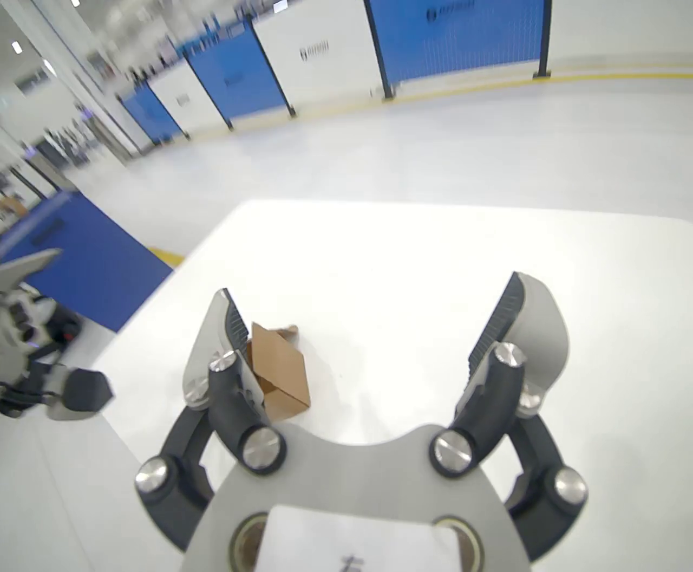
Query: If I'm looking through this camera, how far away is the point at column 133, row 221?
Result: Maybe 293.0 cm.
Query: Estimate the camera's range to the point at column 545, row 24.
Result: Its depth is about 195.9 cm.
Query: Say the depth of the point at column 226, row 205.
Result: Around 243.4 cm.
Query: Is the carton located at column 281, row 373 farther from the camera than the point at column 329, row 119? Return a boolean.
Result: False
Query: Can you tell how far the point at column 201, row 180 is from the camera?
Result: It's 306.3 cm away.
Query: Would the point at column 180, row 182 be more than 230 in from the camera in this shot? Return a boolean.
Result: False
